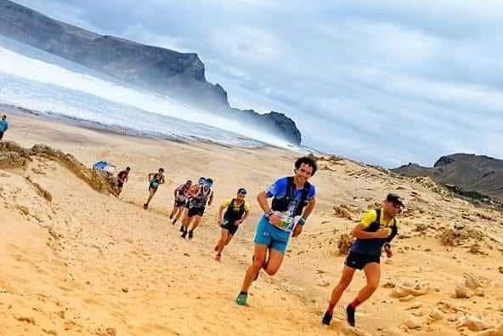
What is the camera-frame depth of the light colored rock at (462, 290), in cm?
896.1
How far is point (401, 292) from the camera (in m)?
9.590
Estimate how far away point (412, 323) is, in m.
7.926
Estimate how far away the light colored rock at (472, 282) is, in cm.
944.5
